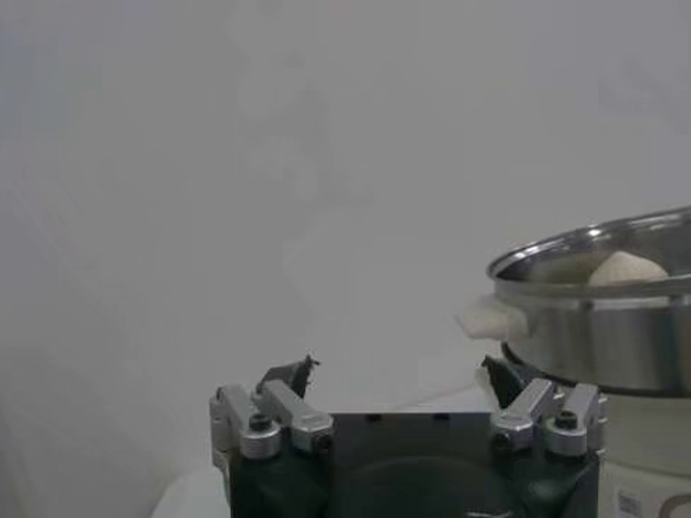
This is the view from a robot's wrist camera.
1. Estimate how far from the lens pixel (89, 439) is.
0.667 m
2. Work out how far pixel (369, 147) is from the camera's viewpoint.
0.655 m
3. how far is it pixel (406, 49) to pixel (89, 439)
0.704 m
